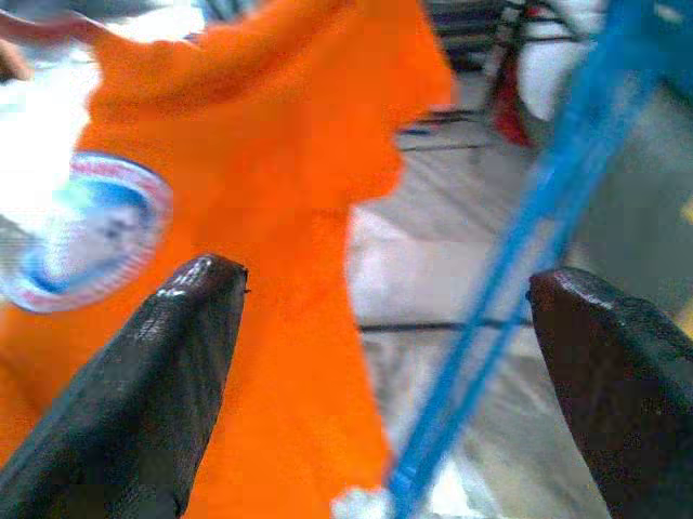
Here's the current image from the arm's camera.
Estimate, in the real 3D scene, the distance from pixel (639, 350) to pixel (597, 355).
0.4 inches
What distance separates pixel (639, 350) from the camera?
2.6 inches
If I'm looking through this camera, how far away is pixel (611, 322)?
2.8 inches
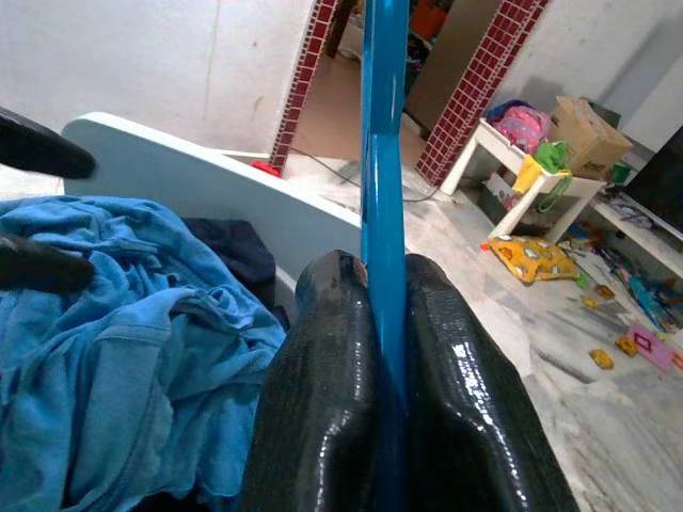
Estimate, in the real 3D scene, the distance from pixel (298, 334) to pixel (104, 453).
8.1 inches
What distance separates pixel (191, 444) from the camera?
9.5 inches
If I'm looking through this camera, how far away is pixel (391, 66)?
3.5 inches
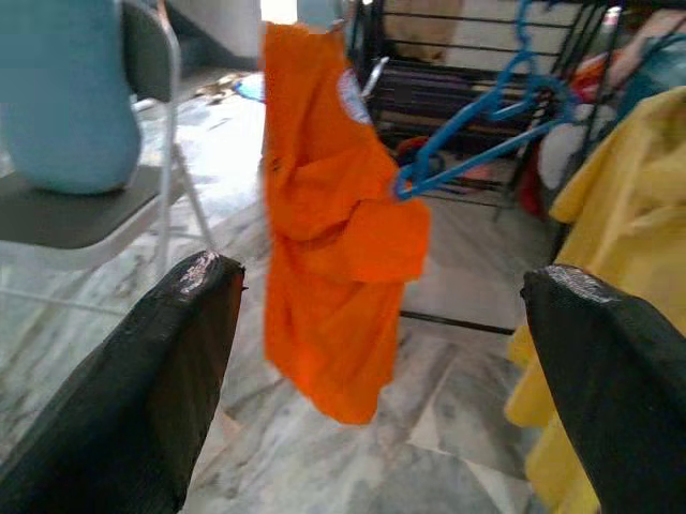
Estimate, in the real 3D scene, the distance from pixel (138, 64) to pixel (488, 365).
40.8 inches
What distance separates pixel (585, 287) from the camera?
3.2 inches
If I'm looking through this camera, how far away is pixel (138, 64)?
34.3 inches
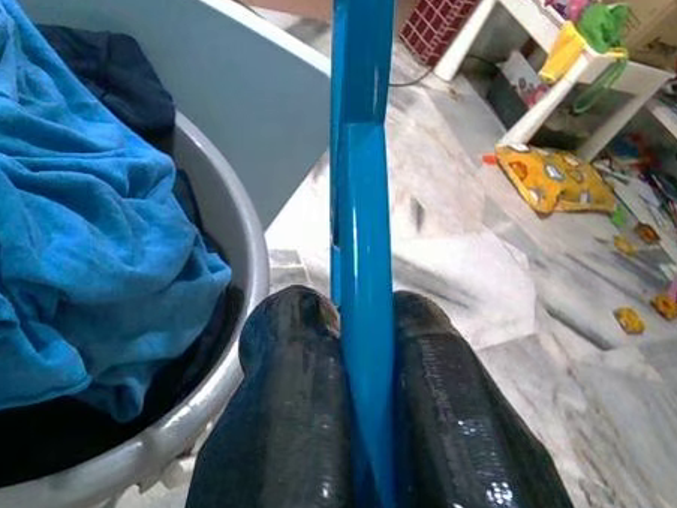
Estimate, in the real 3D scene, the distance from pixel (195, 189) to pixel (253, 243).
2.8 inches
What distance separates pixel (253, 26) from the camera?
17.2 inches
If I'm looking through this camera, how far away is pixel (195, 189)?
16.1 inches
